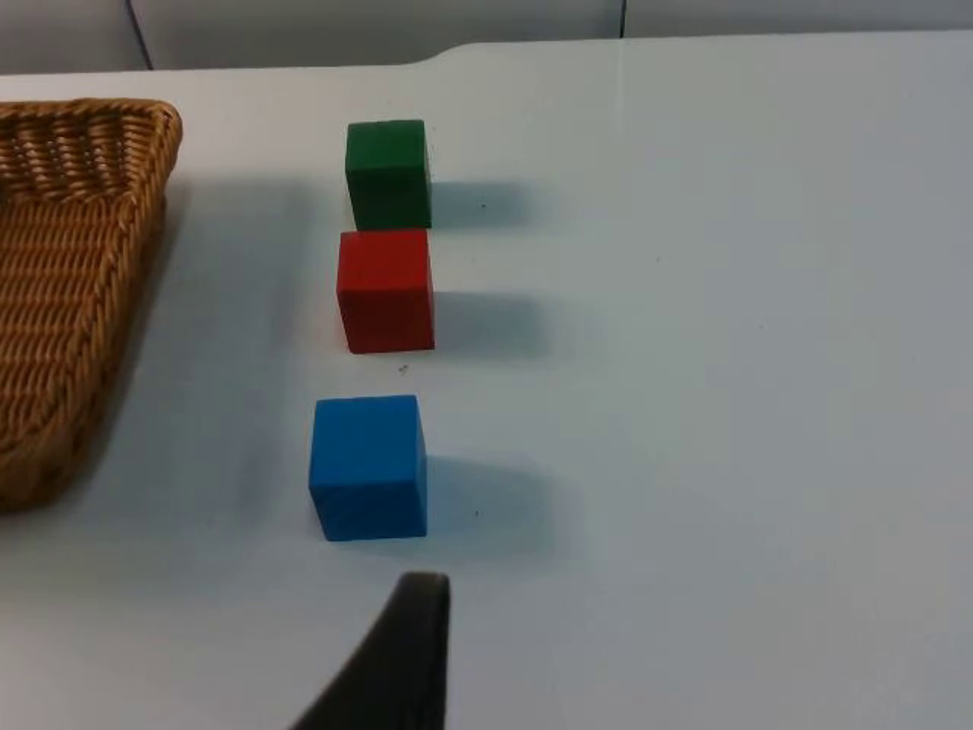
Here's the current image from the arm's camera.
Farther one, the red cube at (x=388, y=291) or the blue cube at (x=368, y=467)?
the red cube
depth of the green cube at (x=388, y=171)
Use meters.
0.566 meters
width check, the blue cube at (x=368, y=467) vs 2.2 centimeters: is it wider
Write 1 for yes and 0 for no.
1
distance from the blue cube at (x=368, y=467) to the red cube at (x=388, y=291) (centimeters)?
11.7 centimeters
